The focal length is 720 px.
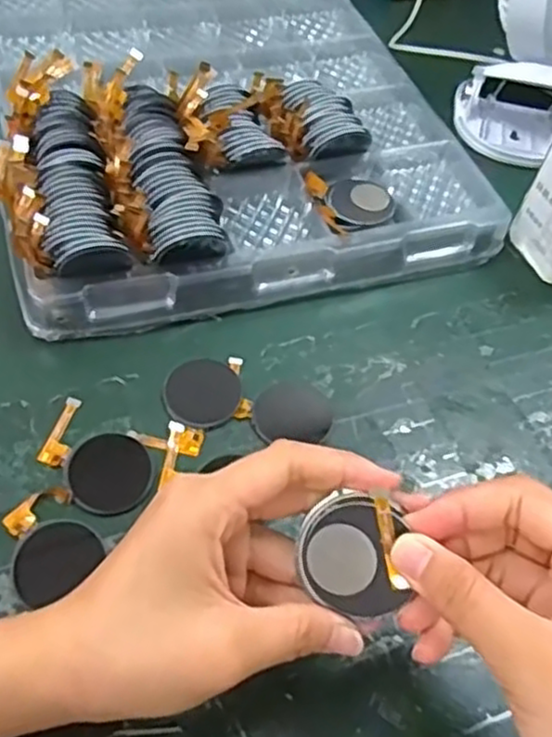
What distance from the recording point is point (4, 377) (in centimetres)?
37.7

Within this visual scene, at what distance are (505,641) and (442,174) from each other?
345 millimetres

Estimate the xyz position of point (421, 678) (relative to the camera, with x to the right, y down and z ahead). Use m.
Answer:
(0.060, 0.129, 0.320)

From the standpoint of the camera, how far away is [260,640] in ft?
0.827

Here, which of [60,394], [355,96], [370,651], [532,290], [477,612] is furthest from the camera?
[355,96]

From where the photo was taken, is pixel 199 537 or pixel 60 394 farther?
pixel 60 394

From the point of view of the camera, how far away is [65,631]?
24.8cm

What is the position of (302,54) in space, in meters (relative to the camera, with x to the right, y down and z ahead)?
(0.021, -0.248, 0.547)

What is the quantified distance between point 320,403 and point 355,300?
0.254 ft

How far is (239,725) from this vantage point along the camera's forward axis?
303 mm

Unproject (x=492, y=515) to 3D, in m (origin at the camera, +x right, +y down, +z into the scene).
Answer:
(0.075, 0.050, 0.261)

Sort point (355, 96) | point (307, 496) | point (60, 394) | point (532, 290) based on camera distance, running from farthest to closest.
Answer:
point (355, 96), point (532, 290), point (60, 394), point (307, 496)

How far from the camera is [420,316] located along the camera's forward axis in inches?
17.05

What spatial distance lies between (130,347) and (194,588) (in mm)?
179

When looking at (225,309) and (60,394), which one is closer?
(60,394)

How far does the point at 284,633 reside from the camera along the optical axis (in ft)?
0.845

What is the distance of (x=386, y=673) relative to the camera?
32.0cm

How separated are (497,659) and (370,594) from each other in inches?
1.97

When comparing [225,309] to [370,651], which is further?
[225,309]

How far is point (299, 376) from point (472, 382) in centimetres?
9.8

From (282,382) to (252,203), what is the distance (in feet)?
0.440

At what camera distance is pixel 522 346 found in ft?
1.411

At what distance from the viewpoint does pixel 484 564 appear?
0.915 ft
